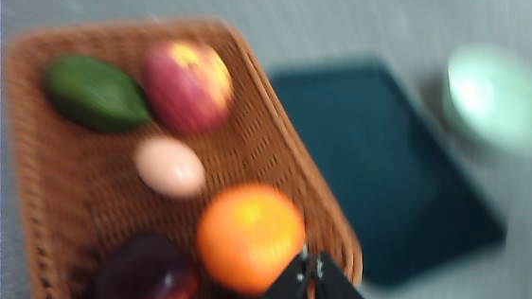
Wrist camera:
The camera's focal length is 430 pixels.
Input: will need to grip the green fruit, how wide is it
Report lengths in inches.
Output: 2.1
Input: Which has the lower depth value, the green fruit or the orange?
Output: orange
